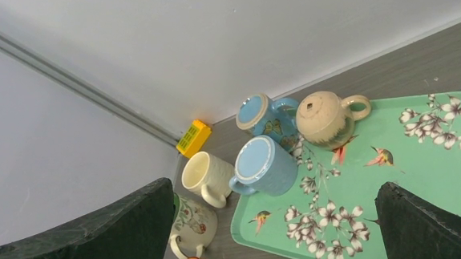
- From the camera's view, does the cream mug @ (208, 171) sit to the right or to the left of the green flowered tray @ (414, 145)?
= left
- Horizontally in the photo, is the path from the green flowered tray @ (414, 145) to the blue-grey mug @ (264, 171) to the right or to the left?
= left
- Based on the image, is the cream mug @ (208, 171) more than 200 millimeters across? Return a boolean.
= false
- if the fingers only open to 80 millimeters, is the blue-grey mug @ (264, 171) too wide for them? Return a boolean.
= true
